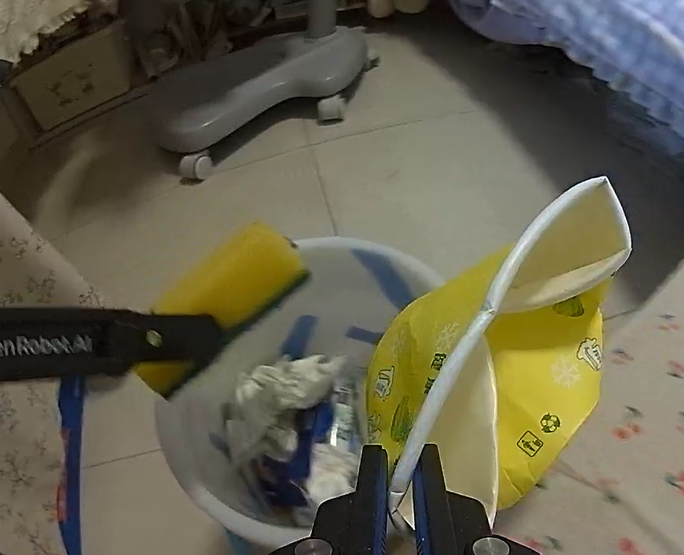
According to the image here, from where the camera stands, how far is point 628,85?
1.806 feet

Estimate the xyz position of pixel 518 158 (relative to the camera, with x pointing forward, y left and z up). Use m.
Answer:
(0.842, -0.332, 0.237)

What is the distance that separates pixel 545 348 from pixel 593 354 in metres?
0.02

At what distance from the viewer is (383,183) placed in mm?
843

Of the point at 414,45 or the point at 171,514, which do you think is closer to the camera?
the point at 171,514

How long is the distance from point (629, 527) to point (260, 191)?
2.743 ft

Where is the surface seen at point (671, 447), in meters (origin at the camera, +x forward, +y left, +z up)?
(0.172, -0.155, -0.077)

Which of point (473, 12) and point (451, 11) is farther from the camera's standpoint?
point (451, 11)

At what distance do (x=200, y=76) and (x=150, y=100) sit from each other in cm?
14.1

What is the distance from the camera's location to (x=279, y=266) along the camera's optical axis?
189mm

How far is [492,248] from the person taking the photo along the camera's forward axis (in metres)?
0.70

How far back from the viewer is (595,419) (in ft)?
0.64

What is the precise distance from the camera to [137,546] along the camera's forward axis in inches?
18.92

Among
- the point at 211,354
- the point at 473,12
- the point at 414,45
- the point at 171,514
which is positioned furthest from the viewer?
the point at 414,45

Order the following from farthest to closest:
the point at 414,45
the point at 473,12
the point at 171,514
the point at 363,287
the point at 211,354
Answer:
the point at 414,45
the point at 473,12
the point at 171,514
the point at 363,287
the point at 211,354

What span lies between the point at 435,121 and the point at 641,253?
1.687ft

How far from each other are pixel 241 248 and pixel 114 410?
0.56m

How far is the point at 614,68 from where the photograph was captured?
56.6 centimetres

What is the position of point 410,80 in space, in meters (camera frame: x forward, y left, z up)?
(1.117, -0.160, 0.506)

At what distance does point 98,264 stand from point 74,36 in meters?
0.94

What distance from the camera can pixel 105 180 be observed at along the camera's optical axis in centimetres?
107.2

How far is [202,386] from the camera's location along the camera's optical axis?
294 millimetres

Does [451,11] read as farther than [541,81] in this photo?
Yes
